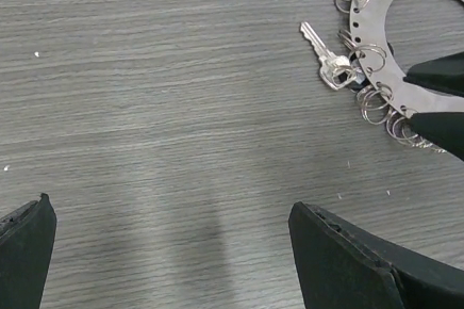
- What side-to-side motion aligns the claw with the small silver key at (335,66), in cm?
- Right: 10.7 cm
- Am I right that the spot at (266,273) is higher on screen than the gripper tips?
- No
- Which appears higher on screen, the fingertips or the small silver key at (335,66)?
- The small silver key at (335,66)
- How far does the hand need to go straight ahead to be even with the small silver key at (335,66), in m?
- Around 0.147 m
